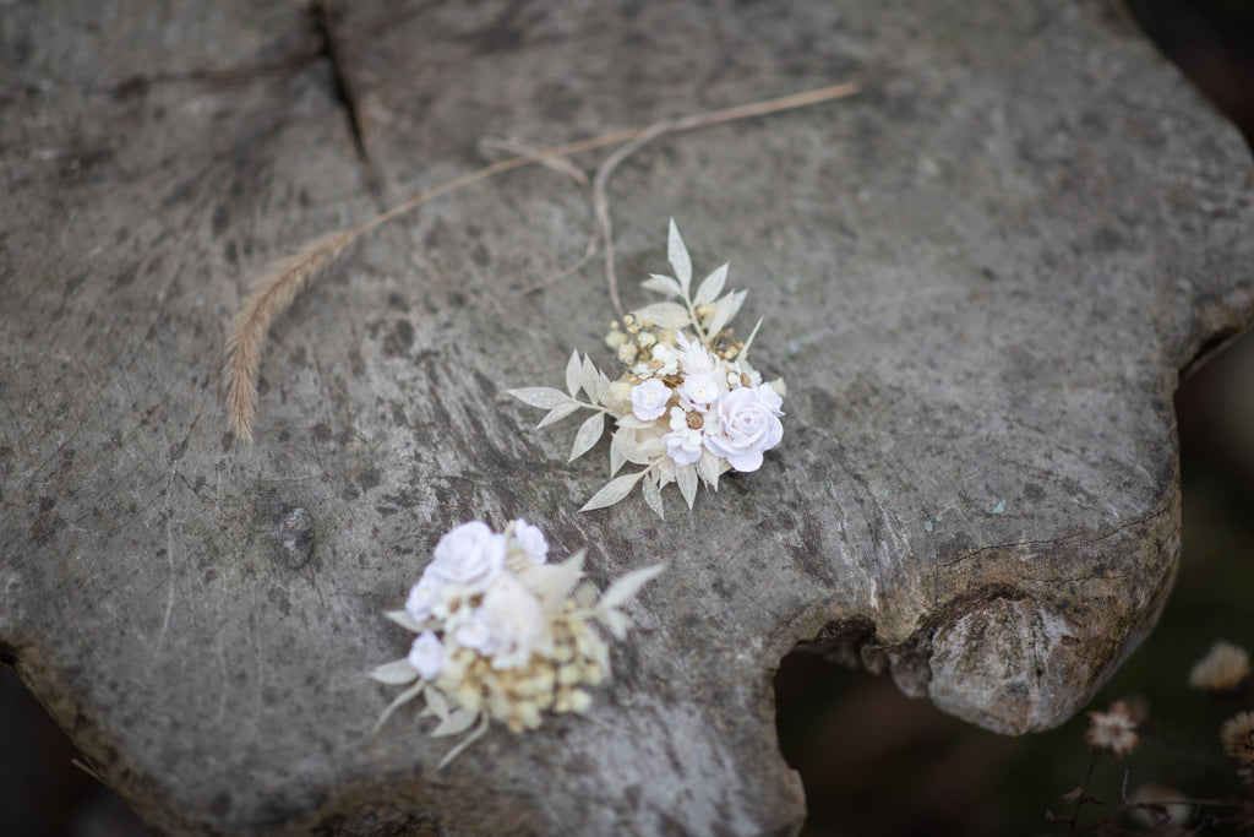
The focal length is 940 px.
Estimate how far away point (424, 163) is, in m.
0.390
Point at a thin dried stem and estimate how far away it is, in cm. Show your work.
Position in the image: (332, 248)
Edge pixels: (227, 337), (849, 82)
Size in pixels = sqrt((849 - 227)**2 + (337 - 82)**2) = 672 px
Real size ~ 24.5 cm
Depth = focal length * real size / size in pixels = 940 * 24.5 / 672 = 34.3 cm
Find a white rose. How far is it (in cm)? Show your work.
Position in the image: (512, 621)
Edge pixels: (506, 575), (517, 668)
Size in pixels = sqrt((517 - 506)**2 + (668 - 575)**2) = 94 px
Real size ~ 2.7 cm
Depth = focal length * real size / size in pixels = 940 * 2.7 / 94 = 27.0 cm
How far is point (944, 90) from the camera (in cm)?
41.9
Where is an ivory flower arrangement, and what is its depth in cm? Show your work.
Position in the image: (503, 632)
Edge pixels: (375, 726), (661, 565)
Size in pixels = sqrt((661 - 375)**2 + (726 - 565)**2) = 328 px
Real size ~ 9.6 cm
Depth = focal length * real size / size in pixels = 940 * 9.6 / 328 = 27.5 cm
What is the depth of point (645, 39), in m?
0.431
